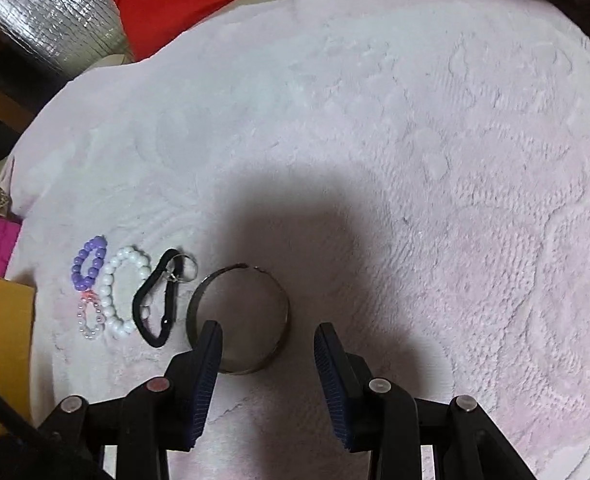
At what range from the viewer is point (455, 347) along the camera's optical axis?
11.4cm

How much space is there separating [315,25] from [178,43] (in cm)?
28.7

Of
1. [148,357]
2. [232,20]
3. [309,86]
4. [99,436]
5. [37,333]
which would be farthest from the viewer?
[232,20]

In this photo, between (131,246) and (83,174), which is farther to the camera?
(83,174)

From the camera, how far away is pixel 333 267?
15.3 cm

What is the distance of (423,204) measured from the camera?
147mm

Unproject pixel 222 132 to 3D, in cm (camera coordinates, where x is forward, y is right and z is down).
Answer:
(22.1, -5.6, -8.6)

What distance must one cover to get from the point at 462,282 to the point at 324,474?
0.11 meters

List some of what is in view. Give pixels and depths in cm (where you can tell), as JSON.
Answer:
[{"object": "pink towel", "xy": [405, 127], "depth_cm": 16.6}, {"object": "metal bangle", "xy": [254, 278]}]

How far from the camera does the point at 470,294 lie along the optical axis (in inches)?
4.76

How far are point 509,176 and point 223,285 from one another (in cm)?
17.7

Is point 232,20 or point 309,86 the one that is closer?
point 309,86

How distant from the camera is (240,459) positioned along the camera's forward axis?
4.94 inches

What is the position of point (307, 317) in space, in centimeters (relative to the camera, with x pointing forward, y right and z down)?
(14.6, 0.6, 3.9)

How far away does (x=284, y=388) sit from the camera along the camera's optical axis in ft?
0.44

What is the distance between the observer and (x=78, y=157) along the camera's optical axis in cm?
37.4

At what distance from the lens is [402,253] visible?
0.14 meters

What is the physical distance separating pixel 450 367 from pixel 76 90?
28.17 inches
